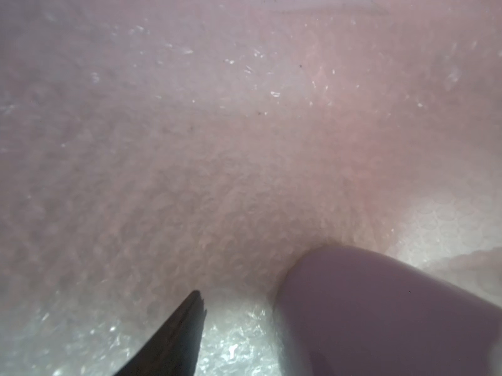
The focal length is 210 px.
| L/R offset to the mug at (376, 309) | right 4.1 cm |
